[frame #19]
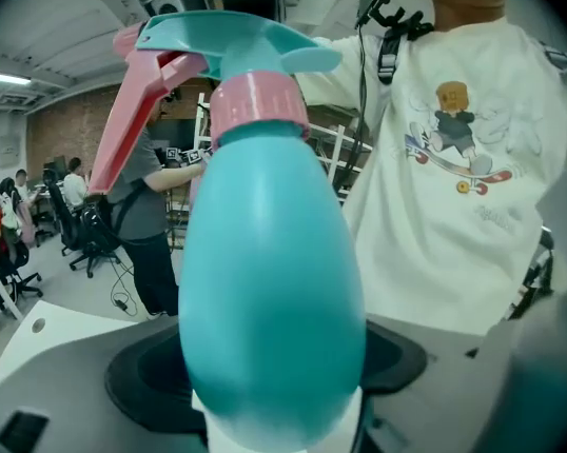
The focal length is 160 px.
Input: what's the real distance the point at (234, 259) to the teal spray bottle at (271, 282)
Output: 15 millimetres
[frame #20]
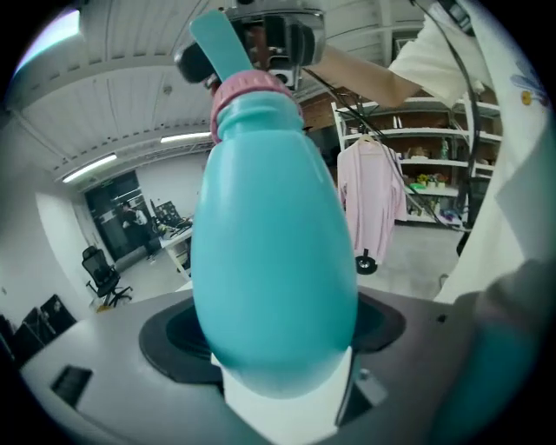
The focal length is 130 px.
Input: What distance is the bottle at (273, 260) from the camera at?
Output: 51 millimetres
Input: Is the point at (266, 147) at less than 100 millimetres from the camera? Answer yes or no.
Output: Yes
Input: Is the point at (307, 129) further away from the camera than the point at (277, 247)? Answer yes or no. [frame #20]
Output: Yes
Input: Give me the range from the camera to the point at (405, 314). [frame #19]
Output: 135 millimetres
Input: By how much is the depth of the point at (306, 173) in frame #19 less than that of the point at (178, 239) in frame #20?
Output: 1313 millimetres
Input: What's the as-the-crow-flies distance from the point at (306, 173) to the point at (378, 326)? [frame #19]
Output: 85 millimetres
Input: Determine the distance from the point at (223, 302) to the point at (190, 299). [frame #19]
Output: 17 millimetres
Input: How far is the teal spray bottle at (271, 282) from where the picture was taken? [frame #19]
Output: 50 millimetres
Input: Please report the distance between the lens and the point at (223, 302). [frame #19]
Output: 48 millimetres
